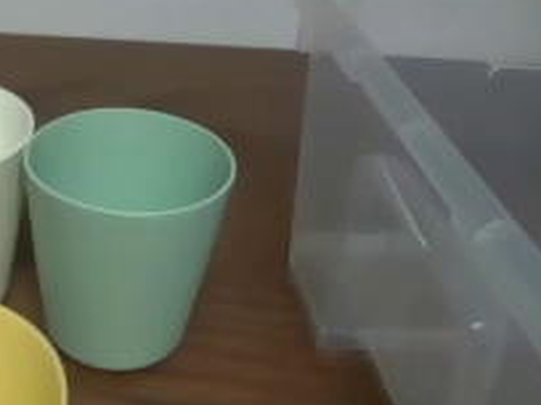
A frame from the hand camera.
Operator: does the camera sit more than 11 inches from pixel [72, 80]
True or false?
Robot: true
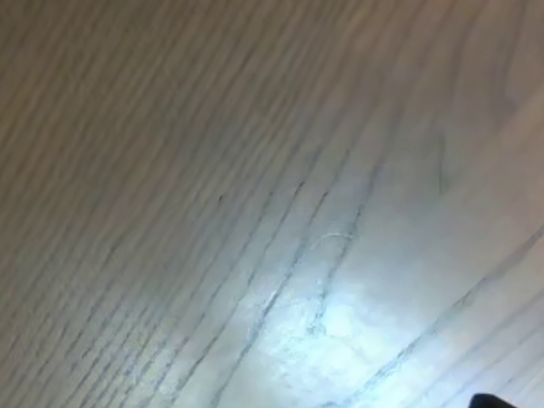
Operator: does the camera sit more than 3 inches from pixel [159, 212]
True or false?
Robot: true
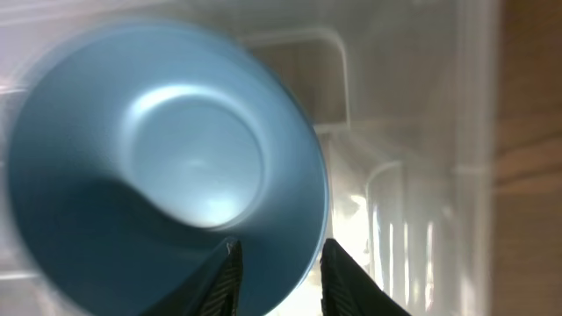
Operator: does the camera sit more than 5 inches from pixel [123, 82]
True or false?
Robot: true
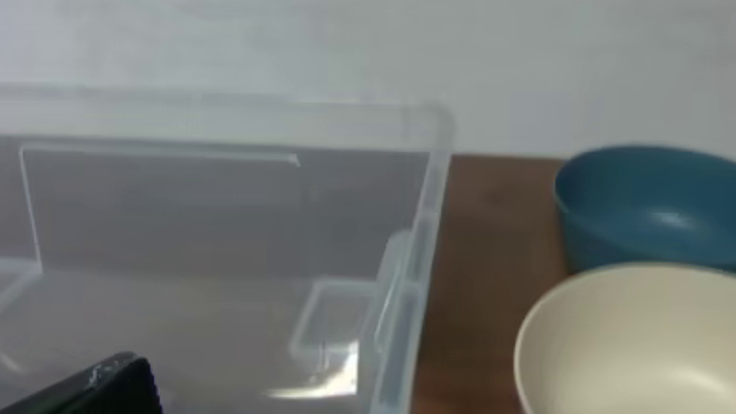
Operator: does the camera sit more than 30 inches from pixel [236, 107]
True or false?
Robot: false
